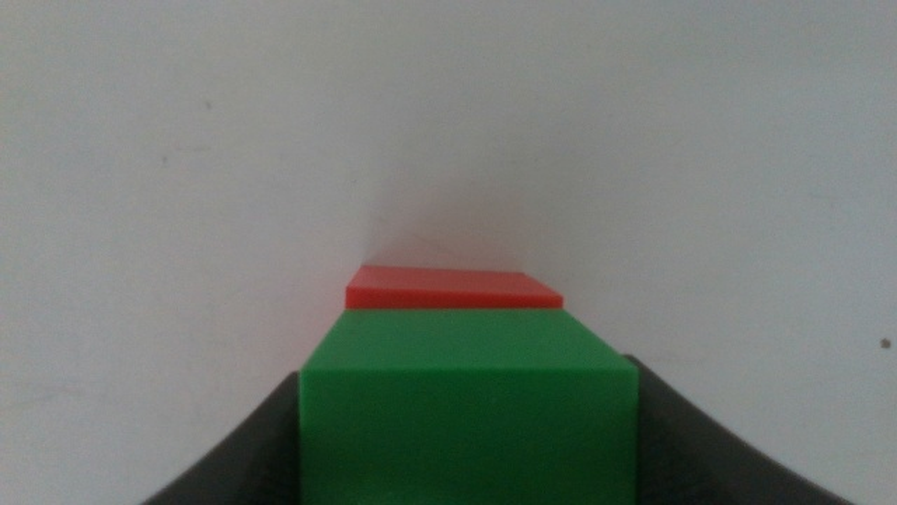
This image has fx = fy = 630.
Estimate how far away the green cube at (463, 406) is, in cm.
9.9
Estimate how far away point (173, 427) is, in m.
0.186
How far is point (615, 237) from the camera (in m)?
0.191
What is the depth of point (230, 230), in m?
0.183
